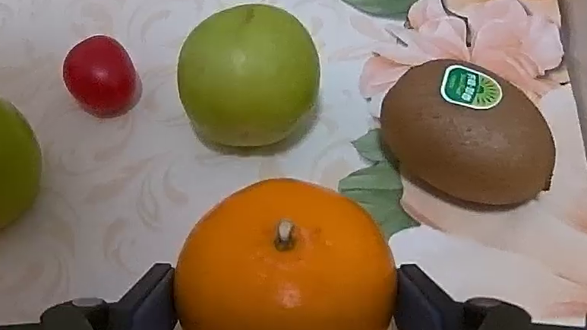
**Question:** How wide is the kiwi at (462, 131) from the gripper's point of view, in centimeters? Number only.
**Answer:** 4.5

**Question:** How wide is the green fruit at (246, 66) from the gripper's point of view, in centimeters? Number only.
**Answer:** 5.1

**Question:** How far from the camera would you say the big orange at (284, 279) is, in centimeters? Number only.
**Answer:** 11.6

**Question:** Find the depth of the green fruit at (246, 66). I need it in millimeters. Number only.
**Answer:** 189

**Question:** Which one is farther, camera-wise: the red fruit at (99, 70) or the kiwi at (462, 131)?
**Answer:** red fruit

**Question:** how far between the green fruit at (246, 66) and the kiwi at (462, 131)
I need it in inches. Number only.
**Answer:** 2.9

